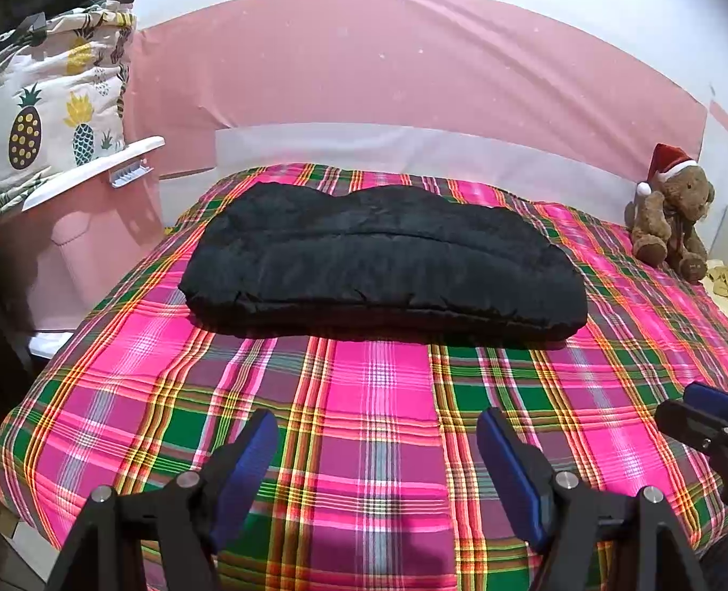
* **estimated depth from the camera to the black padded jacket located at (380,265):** 0.331 meters
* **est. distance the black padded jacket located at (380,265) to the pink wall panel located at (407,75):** 0.735 meters
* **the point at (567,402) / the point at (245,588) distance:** 0.357 meters
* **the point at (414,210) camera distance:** 0.410 meters
